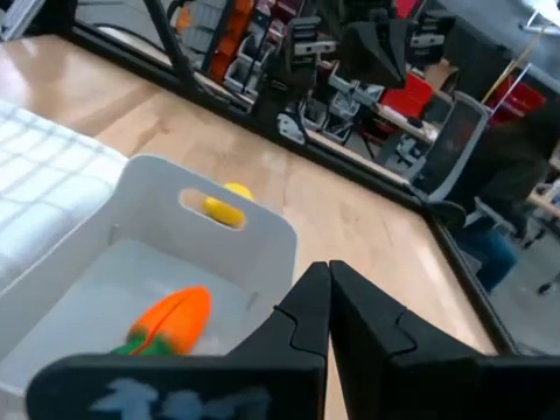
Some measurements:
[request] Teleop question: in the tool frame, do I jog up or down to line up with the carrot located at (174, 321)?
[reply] down
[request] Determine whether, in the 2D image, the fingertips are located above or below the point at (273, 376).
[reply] above
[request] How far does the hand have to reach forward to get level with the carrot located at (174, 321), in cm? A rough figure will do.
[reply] 10
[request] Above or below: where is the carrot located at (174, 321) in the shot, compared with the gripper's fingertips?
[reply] below
